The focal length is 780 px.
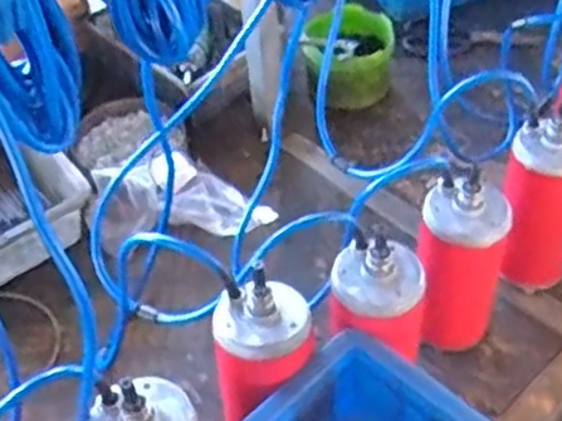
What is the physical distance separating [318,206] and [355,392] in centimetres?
33.3

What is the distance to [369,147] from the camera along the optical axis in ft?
3.233

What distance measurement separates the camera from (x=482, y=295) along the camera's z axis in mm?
779

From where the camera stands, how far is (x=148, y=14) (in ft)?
1.774

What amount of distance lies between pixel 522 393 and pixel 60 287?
18.67 inches

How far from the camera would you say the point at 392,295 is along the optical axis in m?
0.606

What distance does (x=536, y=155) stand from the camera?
27.80 inches

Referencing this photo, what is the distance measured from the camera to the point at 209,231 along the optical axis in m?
0.864

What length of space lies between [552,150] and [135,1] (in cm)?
39.8

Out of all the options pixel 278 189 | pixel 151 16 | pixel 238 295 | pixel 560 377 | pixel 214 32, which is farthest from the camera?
pixel 214 32

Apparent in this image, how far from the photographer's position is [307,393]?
23.26 inches

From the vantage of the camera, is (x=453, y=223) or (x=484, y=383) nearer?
(x=453, y=223)

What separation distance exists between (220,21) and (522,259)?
1.790ft

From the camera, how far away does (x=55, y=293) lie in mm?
827

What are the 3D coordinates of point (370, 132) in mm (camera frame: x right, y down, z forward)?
(114, -99, 994)

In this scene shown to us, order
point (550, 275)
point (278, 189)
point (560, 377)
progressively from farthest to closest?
point (278, 189), point (550, 275), point (560, 377)

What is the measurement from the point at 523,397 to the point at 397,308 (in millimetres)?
192

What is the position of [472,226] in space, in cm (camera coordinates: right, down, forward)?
(16.0, 1.4, 64.8)

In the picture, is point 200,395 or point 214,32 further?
point 214,32

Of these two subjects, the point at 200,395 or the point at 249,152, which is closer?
the point at 200,395

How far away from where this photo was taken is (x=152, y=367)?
0.771 meters

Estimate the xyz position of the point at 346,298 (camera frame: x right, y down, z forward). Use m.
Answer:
(0.051, 0.068, 0.607)

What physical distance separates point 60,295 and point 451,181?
42.3 centimetres
